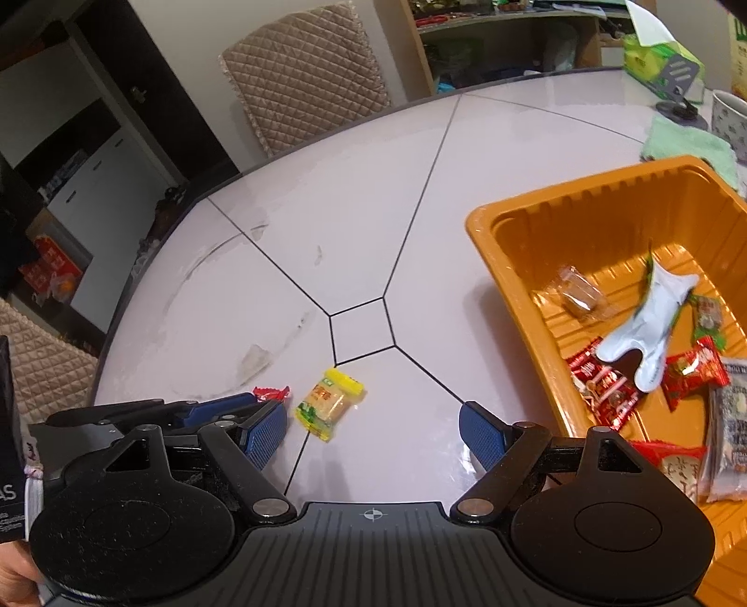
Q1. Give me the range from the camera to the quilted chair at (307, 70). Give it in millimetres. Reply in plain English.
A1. The estimated depth of the quilted chair at (307, 70) from the camera is 818 mm.

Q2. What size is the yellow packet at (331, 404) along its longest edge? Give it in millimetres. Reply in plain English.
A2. The estimate for the length of the yellow packet at (331, 404) is 46 mm.

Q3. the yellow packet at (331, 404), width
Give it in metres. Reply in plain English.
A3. The span of the yellow packet at (331, 404) from edge to edge is 0.026 m.

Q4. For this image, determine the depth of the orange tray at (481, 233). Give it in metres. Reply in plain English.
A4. Relative to the camera, the orange tray at (481, 233) sits at a depth of 0.177 m.

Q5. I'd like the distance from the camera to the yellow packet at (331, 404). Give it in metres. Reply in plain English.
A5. The camera sees the yellow packet at (331, 404) at a depth of 0.216 m.

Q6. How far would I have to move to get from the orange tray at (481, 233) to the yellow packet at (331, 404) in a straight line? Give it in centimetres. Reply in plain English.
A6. The straight-line distance between the orange tray at (481, 233) and the yellow packet at (331, 404) is 13.6 cm.

